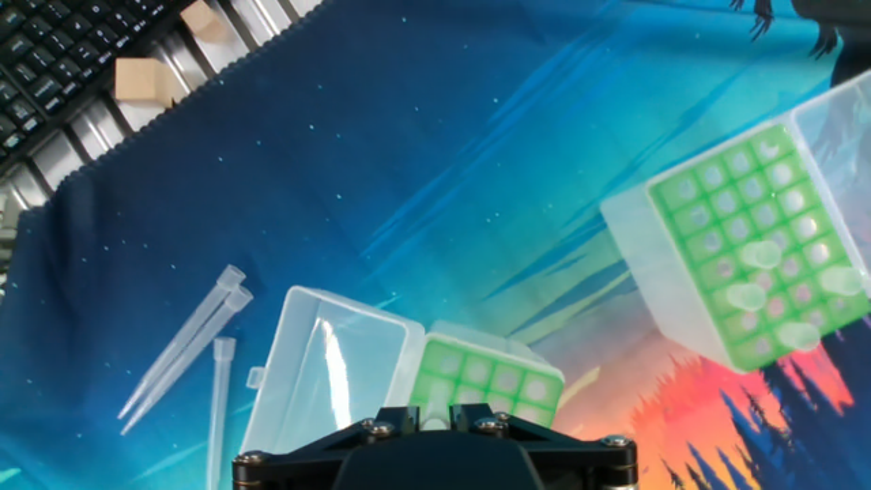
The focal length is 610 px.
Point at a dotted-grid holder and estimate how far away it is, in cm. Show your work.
Location: (736, 199)
Edge pixels: (714, 155), (797, 322)
Apparent span = √((797 - 714)² + (322 - 155)²) = 186 px
Actual span ≈ 10.8 cm
Depth = focal length · actual span / apparent span = 610 · 10.8 / 186 = 35.4 cm
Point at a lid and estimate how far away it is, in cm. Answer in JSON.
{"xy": [346, 353], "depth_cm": 47.9}
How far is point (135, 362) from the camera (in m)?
0.489
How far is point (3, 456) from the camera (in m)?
0.485
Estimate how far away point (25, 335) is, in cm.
47.8
